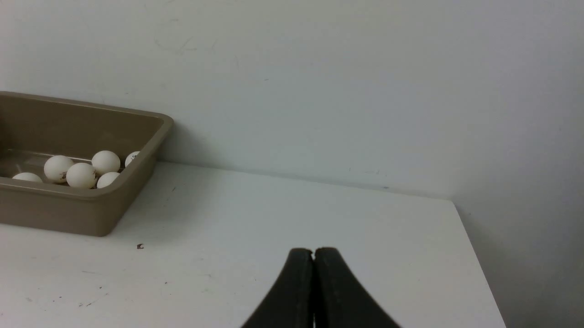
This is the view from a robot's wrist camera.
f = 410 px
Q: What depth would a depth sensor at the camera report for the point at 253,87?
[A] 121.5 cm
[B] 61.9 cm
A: B
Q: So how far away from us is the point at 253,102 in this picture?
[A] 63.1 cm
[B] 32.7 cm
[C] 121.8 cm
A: A
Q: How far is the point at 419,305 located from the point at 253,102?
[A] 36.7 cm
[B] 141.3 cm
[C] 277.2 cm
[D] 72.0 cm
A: A
